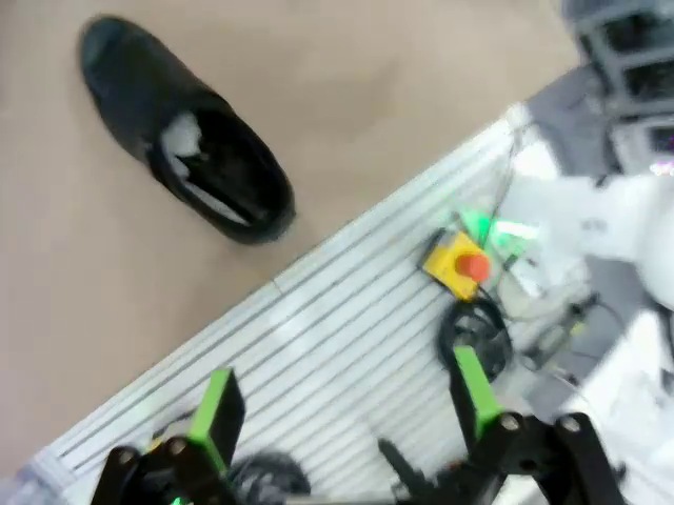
The spot at pixel (201, 488) lies at roughly 0.08 meters from the camera.
From the viewpoint of this photo, the spot at pixel (290, 449) is 0.55 meters away.
How much farther the spot at pixel (516, 339) is than the spot at pixel (40, 395) from the camera: 0.35 meters.
Seen from the camera, the spot at pixel (551, 346) lies at a depth of 0.66 meters.
The spot at pixel (273, 113) sits deeper in the scene than the spot at pixel (207, 435), by 0.25 meters.
